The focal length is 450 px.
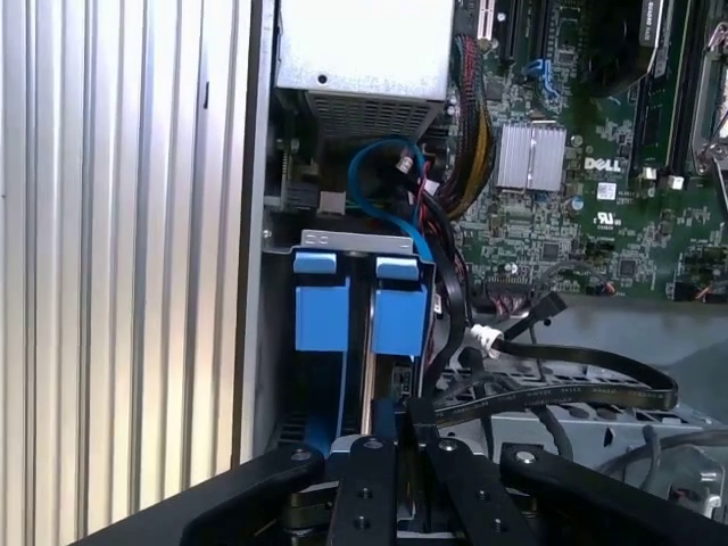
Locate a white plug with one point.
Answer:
(488,337)

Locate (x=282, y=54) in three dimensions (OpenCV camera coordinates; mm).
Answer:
(-29, -80, 159)

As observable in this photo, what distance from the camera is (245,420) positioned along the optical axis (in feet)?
0.56

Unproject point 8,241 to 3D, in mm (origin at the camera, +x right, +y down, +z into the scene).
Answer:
(-260, -26, 324)

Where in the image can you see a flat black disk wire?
(546, 396)

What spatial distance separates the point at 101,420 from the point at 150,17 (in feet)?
0.98

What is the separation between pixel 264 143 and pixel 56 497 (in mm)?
350

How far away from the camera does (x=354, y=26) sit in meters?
0.16

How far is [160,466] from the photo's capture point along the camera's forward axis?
1.133ft

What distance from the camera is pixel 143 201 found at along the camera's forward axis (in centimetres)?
32.6

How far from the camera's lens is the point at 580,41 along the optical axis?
0.989ft

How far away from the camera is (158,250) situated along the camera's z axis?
0.33 metres

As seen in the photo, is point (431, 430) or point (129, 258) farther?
point (129, 258)

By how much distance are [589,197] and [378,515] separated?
0.30 m

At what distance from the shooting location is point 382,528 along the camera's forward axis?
7.7 cm

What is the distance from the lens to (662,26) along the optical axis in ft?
0.77

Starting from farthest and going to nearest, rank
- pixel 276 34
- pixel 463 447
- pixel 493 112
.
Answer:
pixel 493 112 > pixel 276 34 > pixel 463 447

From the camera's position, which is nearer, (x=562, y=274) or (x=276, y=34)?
(x=276, y=34)

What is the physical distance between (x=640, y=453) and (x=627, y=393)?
0.09 m
